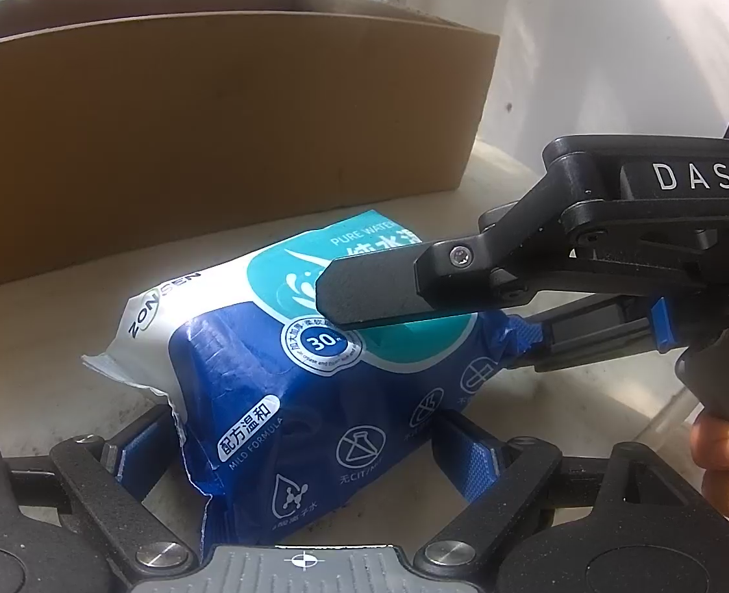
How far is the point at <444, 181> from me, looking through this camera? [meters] Close to 0.329 m.
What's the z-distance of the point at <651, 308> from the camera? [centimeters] Maybe 15.7 cm.
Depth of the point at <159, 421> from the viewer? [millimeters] Roughly 124 mm from the viewpoint.
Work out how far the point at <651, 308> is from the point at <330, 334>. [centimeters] I'd say 11.7 cm.
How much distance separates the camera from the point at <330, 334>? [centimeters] Its depth is about 12.7 cm.
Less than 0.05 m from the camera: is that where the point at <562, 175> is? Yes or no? No.
